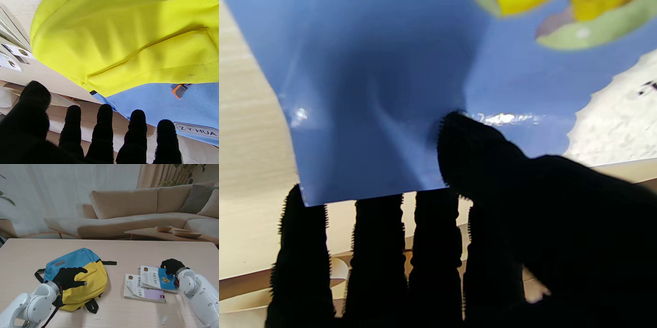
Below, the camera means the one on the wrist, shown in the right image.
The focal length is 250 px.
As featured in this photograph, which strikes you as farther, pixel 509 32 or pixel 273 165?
pixel 273 165

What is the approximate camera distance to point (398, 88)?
7.8 cm

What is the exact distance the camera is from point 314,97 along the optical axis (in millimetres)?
75

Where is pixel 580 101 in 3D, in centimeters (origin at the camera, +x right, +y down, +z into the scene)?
(6.0, -2.6, 10.3)

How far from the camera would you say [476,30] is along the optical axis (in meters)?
0.07

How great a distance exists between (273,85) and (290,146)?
37mm

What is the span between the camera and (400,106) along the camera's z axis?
84mm

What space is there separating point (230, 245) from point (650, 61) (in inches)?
11.82

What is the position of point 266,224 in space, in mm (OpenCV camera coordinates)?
(-124, 44, 184)

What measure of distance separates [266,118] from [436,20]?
2.66 inches

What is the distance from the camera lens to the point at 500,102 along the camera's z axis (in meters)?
0.09

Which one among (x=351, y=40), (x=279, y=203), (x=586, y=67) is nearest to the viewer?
(x=351, y=40)

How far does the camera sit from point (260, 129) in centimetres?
9.3

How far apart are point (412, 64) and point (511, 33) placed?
3.0 cm

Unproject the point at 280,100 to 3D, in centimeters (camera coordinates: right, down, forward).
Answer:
(-4.8, -2.0, 7.7)

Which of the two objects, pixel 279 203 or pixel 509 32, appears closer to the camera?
pixel 509 32

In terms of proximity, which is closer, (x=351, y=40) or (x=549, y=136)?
(x=351, y=40)

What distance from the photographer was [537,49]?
7.9cm

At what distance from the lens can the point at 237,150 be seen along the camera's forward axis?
10.2cm

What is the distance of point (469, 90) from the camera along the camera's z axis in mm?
85

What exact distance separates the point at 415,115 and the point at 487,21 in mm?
37

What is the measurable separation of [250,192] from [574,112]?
167 mm

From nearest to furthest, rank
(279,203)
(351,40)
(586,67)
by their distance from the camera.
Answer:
(351,40) → (586,67) → (279,203)
